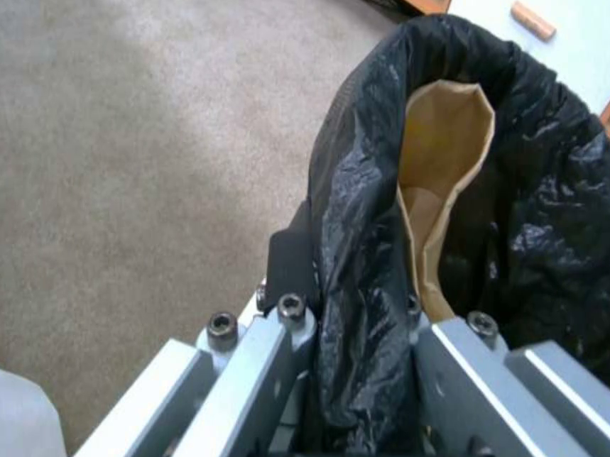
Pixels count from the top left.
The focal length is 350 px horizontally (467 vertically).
Operator: distance camera the brown paper bag near 445,156
A. 35 cm
B. 17 cm
Robot: B
Operator: The bin near 558,205 or the surface at 41,297, which one's closer?
A. the bin near 558,205
B. the surface at 41,297
Robot: A
Operator: Check which of the surface at 363,356 and the surface at 579,36 is farther from the camera.
A. the surface at 579,36
B. the surface at 363,356
Robot: A
Operator: Camera-to-surface at 153,277 range?
A. 110 cm
B. 57 cm
C. 215 cm
Robot: B
